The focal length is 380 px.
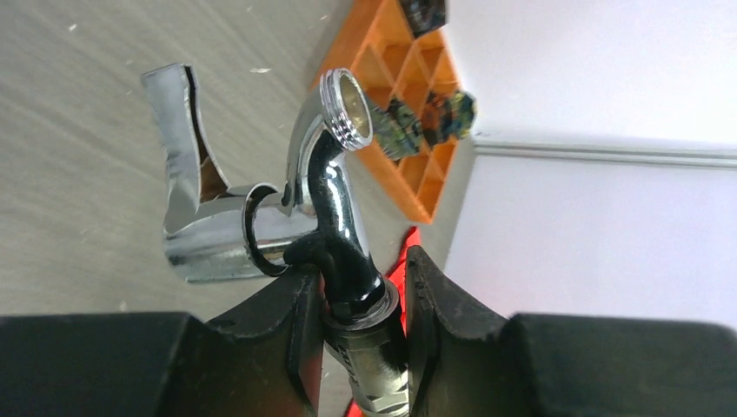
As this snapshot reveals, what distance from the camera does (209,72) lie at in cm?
33.0

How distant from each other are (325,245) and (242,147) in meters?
0.29

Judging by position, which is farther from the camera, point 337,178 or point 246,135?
point 246,135

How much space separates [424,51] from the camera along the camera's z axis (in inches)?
24.88

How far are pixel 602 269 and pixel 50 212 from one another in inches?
35.01

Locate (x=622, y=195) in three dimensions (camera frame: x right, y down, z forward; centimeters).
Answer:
(56.2, -3.3, 82.2)

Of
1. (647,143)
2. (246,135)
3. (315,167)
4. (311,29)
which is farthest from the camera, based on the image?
(647,143)

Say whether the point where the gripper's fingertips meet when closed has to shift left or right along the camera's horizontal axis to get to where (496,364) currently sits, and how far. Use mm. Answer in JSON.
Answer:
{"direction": "right", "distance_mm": 17}

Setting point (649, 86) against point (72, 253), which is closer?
point (72, 253)

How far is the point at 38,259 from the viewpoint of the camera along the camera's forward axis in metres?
0.25

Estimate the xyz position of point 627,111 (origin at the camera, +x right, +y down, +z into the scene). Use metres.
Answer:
(0.515, -0.198, 0.739)

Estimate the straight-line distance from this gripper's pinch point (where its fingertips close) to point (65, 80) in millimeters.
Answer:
243

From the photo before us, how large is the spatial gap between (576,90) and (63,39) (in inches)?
31.04

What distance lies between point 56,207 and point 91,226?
0.03 m

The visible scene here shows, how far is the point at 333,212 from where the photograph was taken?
11.0 cm

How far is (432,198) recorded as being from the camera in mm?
692

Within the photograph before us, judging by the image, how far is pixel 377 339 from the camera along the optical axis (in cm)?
11.3

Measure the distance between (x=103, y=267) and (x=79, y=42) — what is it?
158 mm

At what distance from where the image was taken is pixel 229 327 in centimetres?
7.1

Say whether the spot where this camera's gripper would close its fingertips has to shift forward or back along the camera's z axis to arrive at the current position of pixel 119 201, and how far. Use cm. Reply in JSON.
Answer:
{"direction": "forward", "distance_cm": 13.3}

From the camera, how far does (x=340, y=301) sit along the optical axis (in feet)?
0.37

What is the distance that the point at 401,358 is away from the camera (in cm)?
11.9

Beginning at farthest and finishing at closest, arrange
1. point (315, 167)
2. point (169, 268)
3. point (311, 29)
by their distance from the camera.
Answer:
1. point (311, 29)
2. point (169, 268)
3. point (315, 167)

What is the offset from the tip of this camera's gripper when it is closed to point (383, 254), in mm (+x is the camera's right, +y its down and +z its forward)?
(29, 57, 492)

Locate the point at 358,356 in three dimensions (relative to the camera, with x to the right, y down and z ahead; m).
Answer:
(-0.003, 0.045, 0.115)

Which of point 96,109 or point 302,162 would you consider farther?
point 96,109
